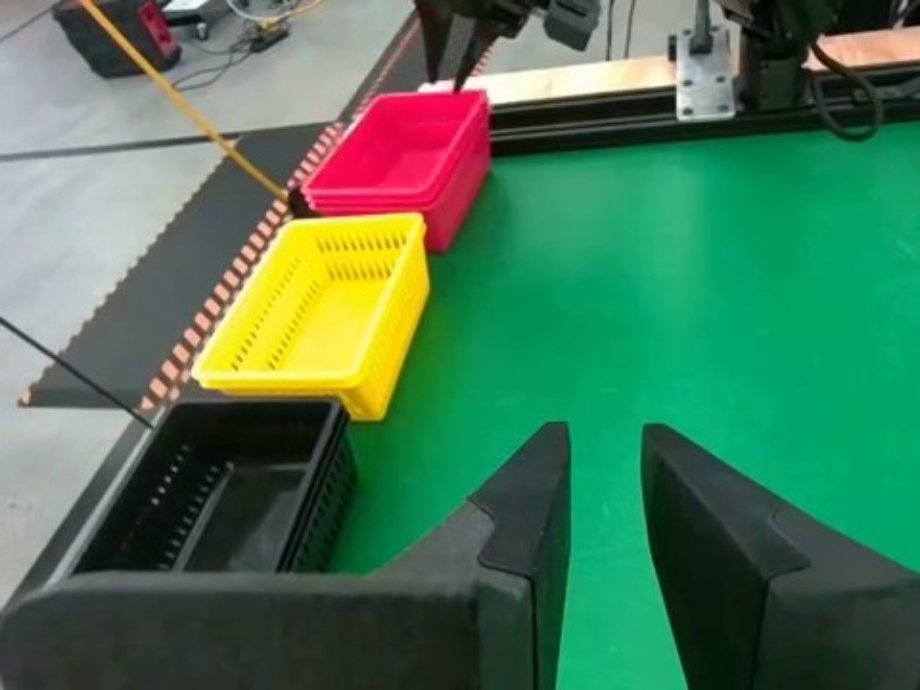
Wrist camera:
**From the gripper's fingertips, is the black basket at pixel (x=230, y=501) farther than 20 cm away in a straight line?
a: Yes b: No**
a

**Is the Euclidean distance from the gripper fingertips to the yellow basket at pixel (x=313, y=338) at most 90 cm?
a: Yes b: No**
a

